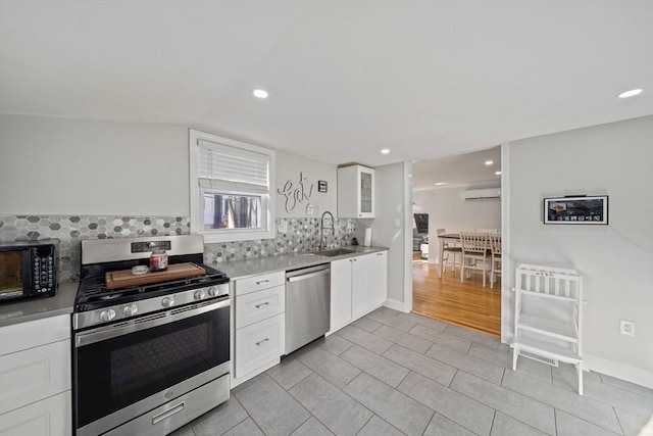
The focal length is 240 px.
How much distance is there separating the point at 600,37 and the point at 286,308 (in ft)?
8.43

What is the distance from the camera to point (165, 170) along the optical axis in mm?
2027

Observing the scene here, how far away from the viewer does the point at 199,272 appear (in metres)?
1.70

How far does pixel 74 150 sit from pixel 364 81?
204 centimetres

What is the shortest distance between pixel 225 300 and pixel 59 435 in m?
0.93

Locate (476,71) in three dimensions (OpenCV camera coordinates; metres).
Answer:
(0.83, -0.81, 1.31)

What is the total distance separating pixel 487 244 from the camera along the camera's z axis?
478cm

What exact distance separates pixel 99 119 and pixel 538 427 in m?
3.71

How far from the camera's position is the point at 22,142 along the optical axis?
1.52 m

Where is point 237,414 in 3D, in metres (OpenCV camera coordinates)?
(-0.62, 1.36, 1.64)

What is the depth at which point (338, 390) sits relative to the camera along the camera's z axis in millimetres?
1860

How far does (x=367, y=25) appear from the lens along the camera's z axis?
3.23 ft

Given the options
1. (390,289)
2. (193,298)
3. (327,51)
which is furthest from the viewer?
(390,289)

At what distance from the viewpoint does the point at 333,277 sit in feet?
8.73

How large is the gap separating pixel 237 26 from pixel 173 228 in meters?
1.70

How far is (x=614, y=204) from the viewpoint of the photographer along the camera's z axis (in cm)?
203

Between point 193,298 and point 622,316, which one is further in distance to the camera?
point 622,316

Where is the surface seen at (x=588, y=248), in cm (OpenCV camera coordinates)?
(238, 28, 215)

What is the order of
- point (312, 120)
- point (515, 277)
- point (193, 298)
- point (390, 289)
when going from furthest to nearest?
1. point (390, 289)
2. point (515, 277)
3. point (312, 120)
4. point (193, 298)

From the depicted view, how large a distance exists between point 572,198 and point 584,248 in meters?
0.47

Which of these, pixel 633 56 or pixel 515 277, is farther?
pixel 515 277

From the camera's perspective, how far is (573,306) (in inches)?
87.4
